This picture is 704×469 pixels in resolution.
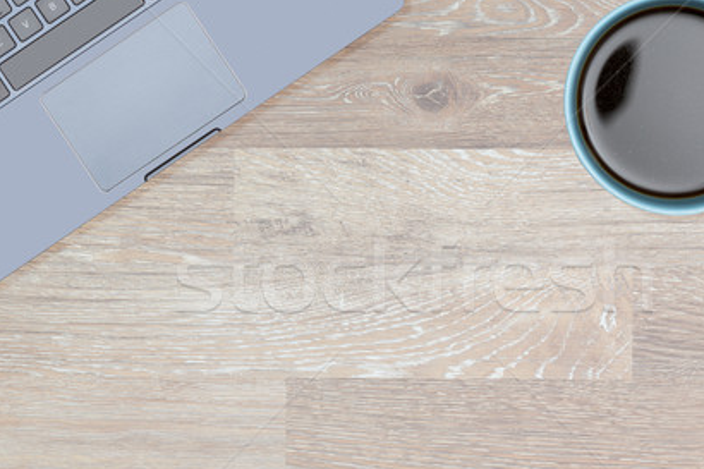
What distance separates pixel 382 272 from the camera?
59 centimetres

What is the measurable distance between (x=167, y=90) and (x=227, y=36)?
0.06 meters

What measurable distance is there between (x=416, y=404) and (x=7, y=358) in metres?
0.33

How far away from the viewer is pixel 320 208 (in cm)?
60

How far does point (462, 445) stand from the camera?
23.0 inches

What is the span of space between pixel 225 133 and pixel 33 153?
0.14 m

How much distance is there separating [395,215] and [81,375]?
0.28 metres

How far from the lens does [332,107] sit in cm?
60

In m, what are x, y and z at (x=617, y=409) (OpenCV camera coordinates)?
(0.21, 0.14, 0.57)

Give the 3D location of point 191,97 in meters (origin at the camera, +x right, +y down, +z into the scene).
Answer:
(-0.12, -0.10, 0.58)

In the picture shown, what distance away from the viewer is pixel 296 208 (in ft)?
1.97

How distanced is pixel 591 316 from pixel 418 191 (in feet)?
0.55

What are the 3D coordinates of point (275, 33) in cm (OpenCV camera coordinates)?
(-6, -15, 58)

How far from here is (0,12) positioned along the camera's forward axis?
566 millimetres

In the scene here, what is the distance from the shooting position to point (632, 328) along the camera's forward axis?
1.88 feet

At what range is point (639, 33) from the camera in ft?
1.73

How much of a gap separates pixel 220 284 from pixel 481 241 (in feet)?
0.68

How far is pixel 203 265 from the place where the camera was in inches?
23.8
